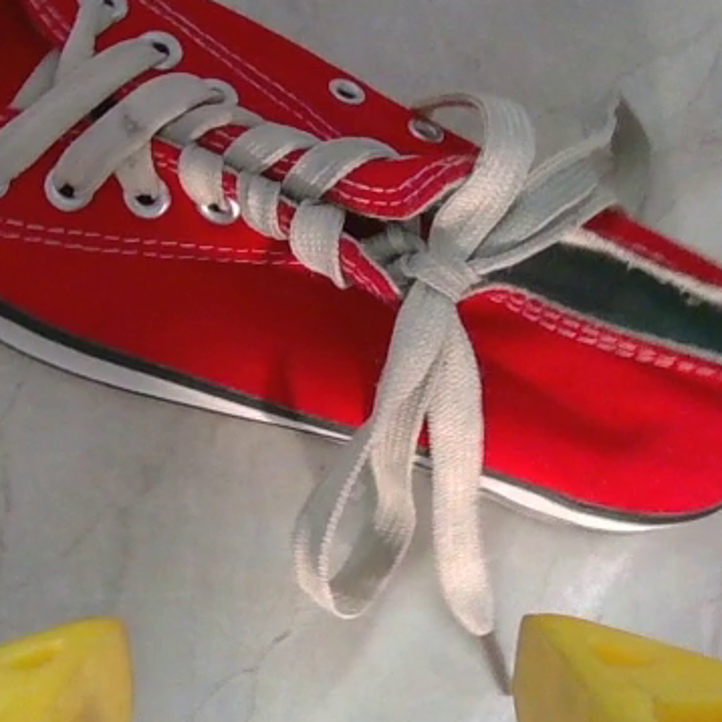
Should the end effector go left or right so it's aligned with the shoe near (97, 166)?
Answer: Left, judging by the image.
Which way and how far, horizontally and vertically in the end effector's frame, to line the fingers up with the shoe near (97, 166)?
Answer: The gripper should go 44mm left and 38mm up.
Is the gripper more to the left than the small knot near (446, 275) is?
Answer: yes
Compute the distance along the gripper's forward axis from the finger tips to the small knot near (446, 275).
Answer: I'd say 65mm.
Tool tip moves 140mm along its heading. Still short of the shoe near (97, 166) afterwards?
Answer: no
